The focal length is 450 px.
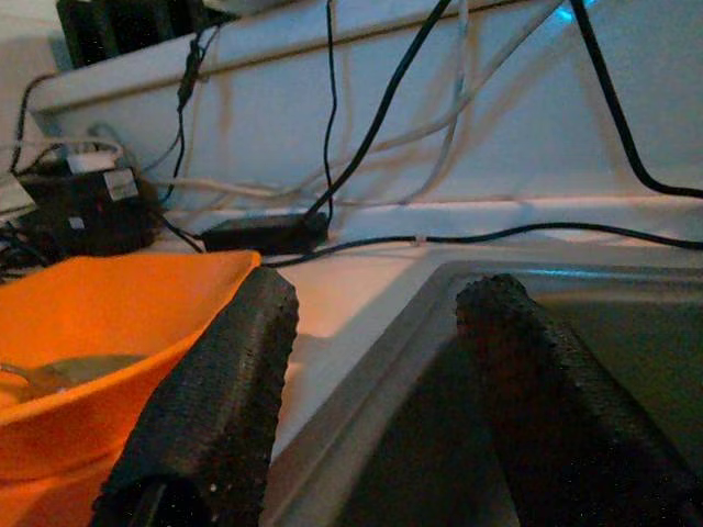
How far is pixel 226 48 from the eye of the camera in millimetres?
464

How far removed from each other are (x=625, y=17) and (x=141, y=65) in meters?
0.511

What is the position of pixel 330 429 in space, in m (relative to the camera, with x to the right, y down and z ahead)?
(-0.009, 0.081, 0.205)

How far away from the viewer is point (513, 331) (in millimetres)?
82

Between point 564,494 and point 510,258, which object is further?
point 510,258

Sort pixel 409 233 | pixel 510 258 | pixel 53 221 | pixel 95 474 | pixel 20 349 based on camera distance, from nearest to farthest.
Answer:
pixel 95 474 → pixel 20 349 → pixel 510 258 → pixel 409 233 → pixel 53 221

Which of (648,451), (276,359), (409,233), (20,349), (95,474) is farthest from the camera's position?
(409,233)

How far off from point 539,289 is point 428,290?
0.081m

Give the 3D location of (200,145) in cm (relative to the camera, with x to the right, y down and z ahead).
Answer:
(-18.7, -14.2, 54.7)

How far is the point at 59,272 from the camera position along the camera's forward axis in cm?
29.8

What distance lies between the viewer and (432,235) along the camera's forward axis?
0.436 m

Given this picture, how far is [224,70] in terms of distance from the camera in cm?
49.3

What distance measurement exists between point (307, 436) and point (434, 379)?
8.8cm

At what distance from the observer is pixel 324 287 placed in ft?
1.242

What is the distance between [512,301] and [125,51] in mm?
709

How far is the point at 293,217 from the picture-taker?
1.599ft

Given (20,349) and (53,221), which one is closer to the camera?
(20,349)

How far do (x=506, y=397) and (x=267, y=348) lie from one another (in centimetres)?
4.6

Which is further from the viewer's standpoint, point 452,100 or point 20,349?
point 452,100

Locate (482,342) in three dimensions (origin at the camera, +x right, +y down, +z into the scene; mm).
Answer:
(29, 18, 95)

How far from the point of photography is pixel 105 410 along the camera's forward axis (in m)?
0.161

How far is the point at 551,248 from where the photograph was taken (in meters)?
0.373

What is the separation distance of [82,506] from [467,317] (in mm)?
176
